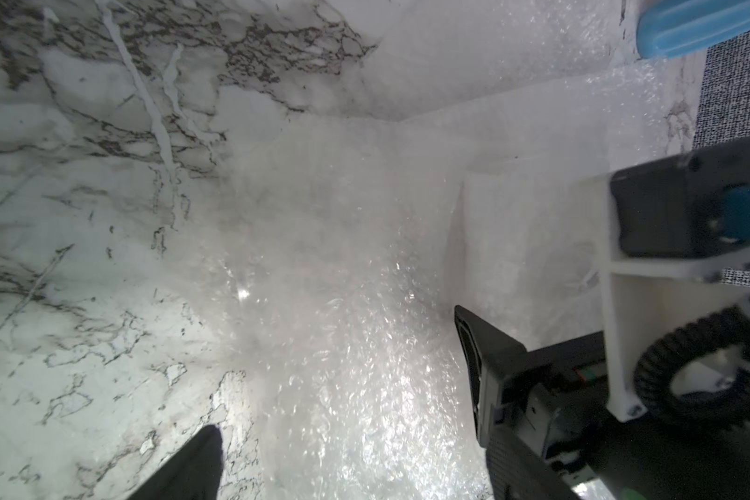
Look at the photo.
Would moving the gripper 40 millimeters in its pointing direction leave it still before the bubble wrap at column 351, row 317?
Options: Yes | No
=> Yes
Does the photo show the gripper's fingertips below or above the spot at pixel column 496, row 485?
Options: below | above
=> above
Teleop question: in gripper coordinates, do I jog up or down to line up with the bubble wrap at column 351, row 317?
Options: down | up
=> down
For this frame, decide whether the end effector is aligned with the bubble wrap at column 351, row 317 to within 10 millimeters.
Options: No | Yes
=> No
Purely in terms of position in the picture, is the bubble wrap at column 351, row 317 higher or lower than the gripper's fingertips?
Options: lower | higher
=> higher
